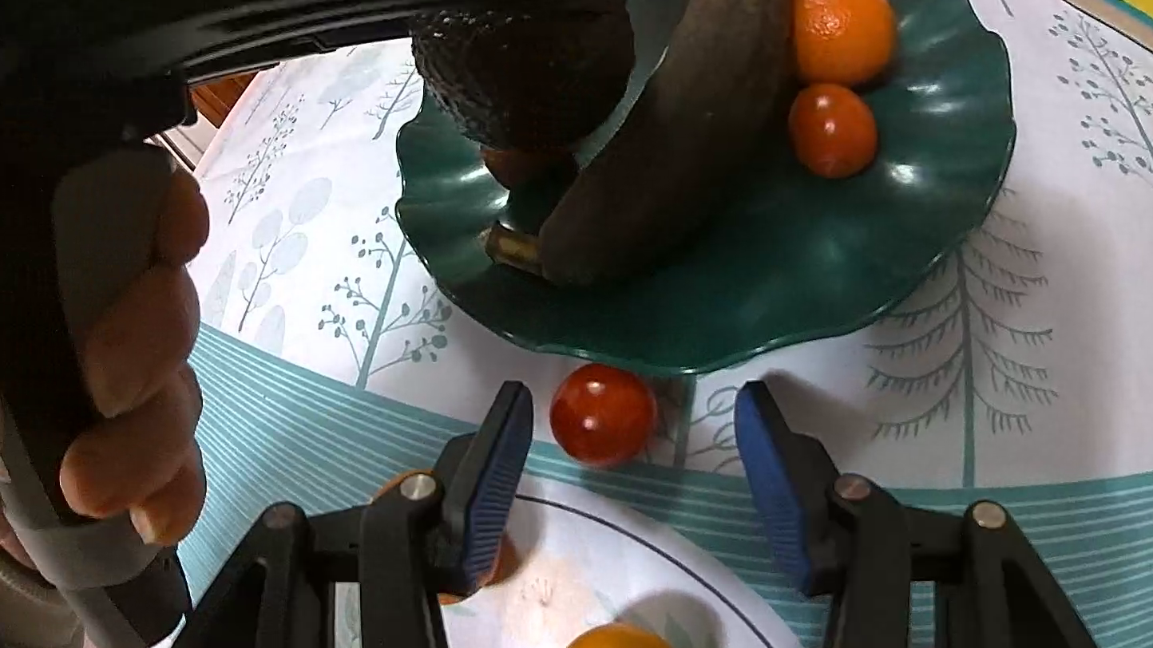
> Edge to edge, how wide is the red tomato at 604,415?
28 millimeters
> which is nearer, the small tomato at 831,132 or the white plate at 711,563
It's the white plate.
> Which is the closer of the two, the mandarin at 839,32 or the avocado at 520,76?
the avocado
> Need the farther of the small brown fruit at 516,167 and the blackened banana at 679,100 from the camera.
My answer is the small brown fruit.
